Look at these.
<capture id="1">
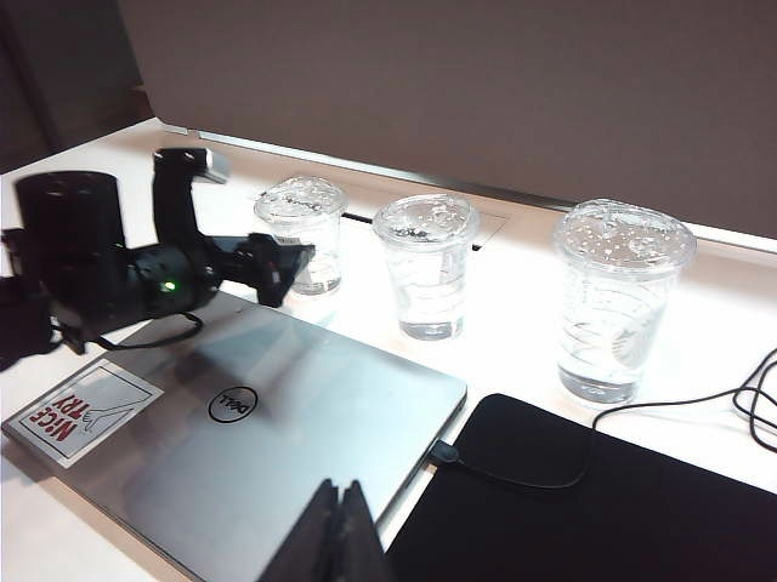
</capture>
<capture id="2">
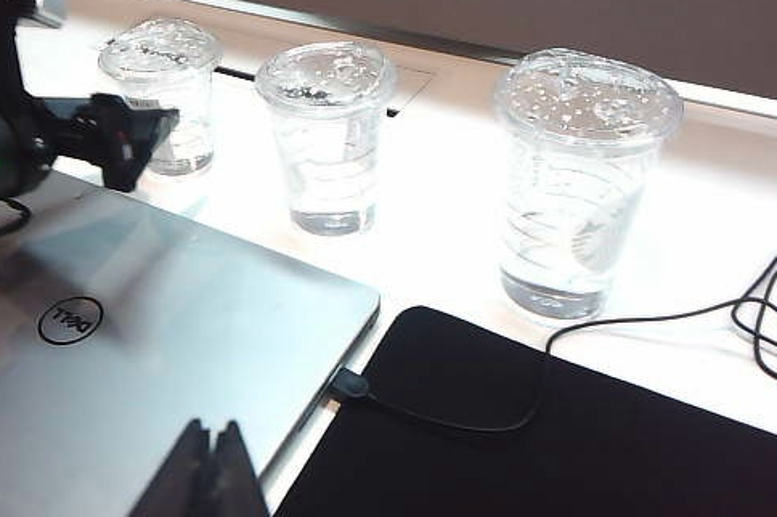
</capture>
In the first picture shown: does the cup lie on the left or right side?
Right.

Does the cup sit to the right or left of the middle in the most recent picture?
Right.

